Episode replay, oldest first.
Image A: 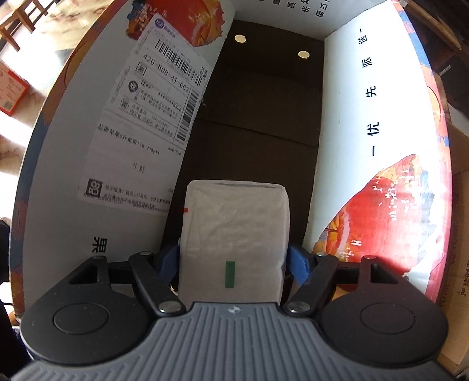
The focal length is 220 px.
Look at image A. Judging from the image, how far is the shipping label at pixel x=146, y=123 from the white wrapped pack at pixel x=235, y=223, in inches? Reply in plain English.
The distance of the shipping label at pixel x=146, y=123 from the white wrapped pack at pixel x=235, y=223 is about 2.9 inches.

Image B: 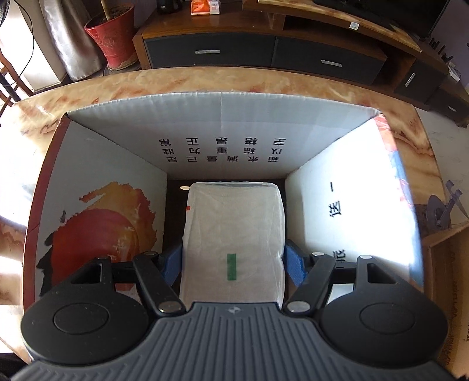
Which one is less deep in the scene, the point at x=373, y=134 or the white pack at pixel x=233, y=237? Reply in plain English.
Between the white pack at pixel x=233, y=237 and the point at x=373, y=134, the nearer to the camera turns out to be the point at x=373, y=134.

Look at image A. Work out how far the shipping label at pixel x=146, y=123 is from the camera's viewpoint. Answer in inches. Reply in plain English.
The shipping label at pixel x=146, y=123 sits 4.3 inches from the camera.

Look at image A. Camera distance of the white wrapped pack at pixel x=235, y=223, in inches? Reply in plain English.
The camera sees the white wrapped pack at pixel x=235, y=223 at a depth of 4.8 inches.

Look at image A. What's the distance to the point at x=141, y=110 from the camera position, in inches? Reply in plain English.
As far as I can tell, the point at x=141, y=110 is 4.1 inches from the camera.

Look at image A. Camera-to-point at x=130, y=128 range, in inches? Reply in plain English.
The camera depth at the point at x=130, y=128 is 3.9 inches.

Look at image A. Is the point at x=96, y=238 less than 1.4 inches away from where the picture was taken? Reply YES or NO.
NO.

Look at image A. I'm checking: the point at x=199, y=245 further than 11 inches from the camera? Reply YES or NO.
NO.

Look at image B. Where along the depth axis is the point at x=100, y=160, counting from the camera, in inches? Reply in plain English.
The camera's distance to the point at x=100, y=160 comes out to 4.8 inches.

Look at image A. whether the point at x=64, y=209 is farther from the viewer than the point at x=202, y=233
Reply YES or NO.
NO.

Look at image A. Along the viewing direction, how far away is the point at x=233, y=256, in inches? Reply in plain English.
Measured from the camera, the point at x=233, y=256 is 4.7 inches away.

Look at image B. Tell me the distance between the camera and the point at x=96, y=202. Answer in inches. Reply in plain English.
The point at x=96, y=202 lies at roughly 4.6 inches from the camera.

